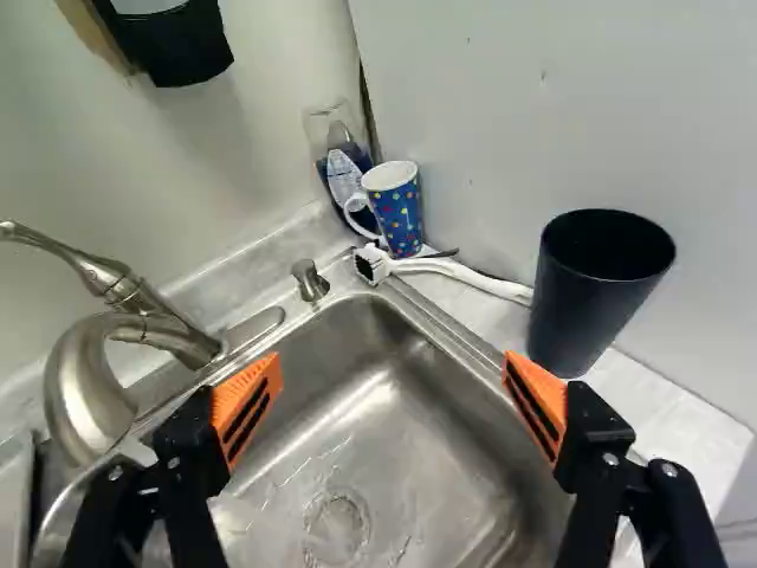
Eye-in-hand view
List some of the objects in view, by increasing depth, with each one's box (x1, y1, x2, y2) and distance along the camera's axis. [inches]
metal faucet: [0, 220, 221, 464]; 7.2 in
black wall-mounted container: [92, 0, 234, 88]; 10.2 in
black cup: [528, 209, 675, 379]; 10.4 in
blue polka dot mug: [344, 161, 423, 258]; 15.8 in
clear plastic bottle: [304, 99, 378, 233]; 16.9 in
white dish brush: [352, 243, 532, 306]; 17.5 in
metal faucet: [291, 259, 330, 303]; 18.9 in
stainless steel sink: [202, 258, 570, 568]; 19.7 in

